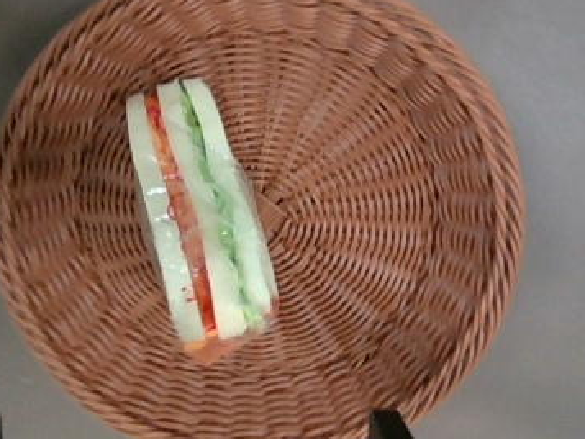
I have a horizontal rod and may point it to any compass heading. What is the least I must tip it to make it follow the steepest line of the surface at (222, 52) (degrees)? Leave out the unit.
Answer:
7
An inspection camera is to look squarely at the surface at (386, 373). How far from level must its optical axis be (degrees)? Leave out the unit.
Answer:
31
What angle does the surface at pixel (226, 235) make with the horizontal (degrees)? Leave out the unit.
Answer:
46
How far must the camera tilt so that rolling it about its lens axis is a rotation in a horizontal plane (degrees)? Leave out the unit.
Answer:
17
